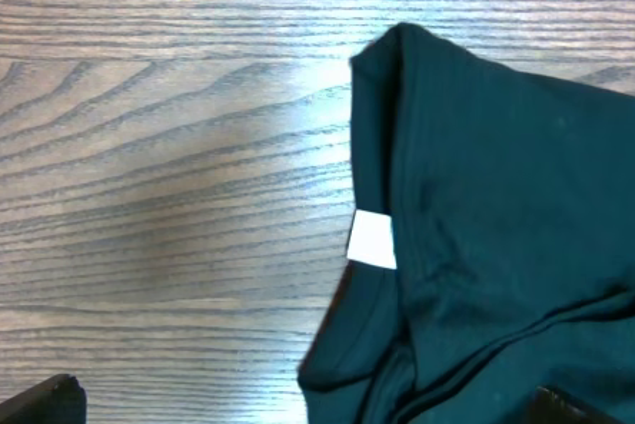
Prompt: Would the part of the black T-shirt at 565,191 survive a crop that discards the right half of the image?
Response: No.

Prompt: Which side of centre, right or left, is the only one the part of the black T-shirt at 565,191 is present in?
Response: Right.

